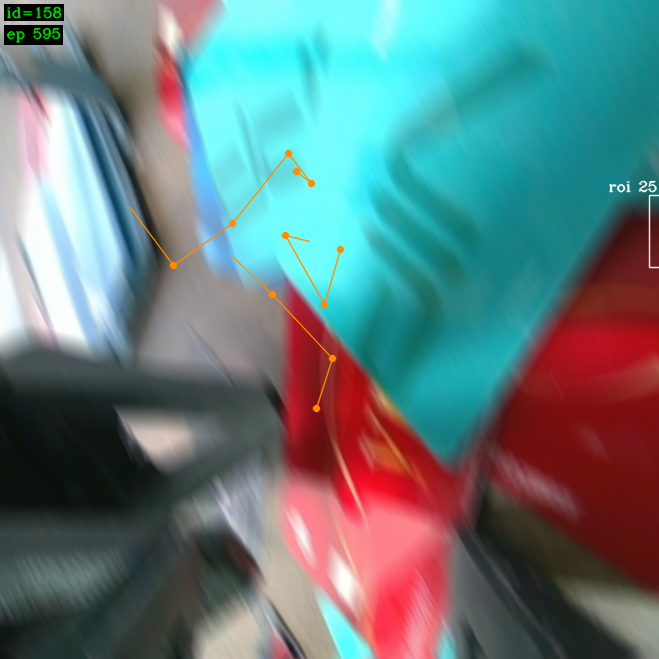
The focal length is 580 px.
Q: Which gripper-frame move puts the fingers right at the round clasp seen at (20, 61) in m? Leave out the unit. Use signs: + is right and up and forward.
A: (-0.087, 0.078, 0.109)
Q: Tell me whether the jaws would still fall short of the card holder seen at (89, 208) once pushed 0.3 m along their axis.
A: no
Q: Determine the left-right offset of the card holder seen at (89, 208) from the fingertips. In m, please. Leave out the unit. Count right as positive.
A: -0.089
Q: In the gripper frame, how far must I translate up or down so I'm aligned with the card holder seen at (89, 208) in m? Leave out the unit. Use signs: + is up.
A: 0.030
